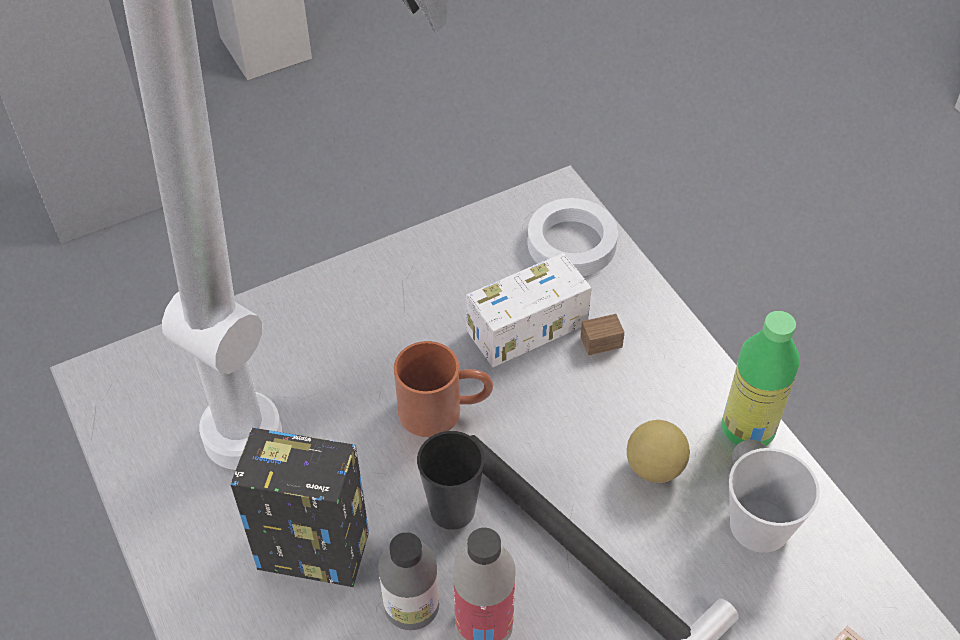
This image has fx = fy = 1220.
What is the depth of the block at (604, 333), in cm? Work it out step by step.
Actual span ≈ 4.7 cm
Edges: (582, 339), (622, 329)
Span in pixels = √((622 - 582)² + (339 - 329)²) = 41 px
Distance from the camera = focal length · actual span / span in pixels = 1220 · 4.7 / 41 = 139.9 cm
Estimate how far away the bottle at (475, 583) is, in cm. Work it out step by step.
Actual span ≈ 5.5 cm
Edges: (453, 583), (514, 583)
Span in pixels = 514 - 453 = 61 px
Distance from the camera = focal length · actual span / span in pixels = 1220 · 5.5 / 61 = 110.0 cm
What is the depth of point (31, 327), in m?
2.459
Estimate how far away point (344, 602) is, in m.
1.220
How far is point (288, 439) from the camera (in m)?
1.140
